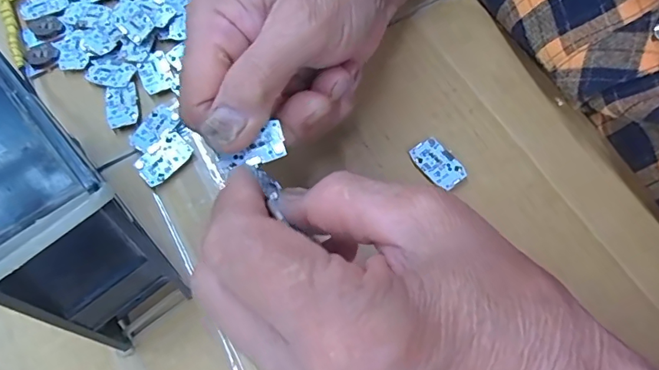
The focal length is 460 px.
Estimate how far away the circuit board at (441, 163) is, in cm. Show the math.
Endpoints: (417, 143), (457, 184)
Physical size ≈ 3.1 cm
Apparent size = √((457 - 417)² + (184 - 143)²) = 57 px
Depth = focal length × physical size / apparent size = 460 × 3.1 / 57 = 25.0 cm
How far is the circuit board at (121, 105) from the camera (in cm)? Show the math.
Endpoints: (130, 81), (130, 125)
Physical size ≈ 2.5 cm
Apparent size = 125 - 81 = 44 px
Depth = focal length × physical size / apparent size = 460 × 2.5 / 44 = 26.1 cm
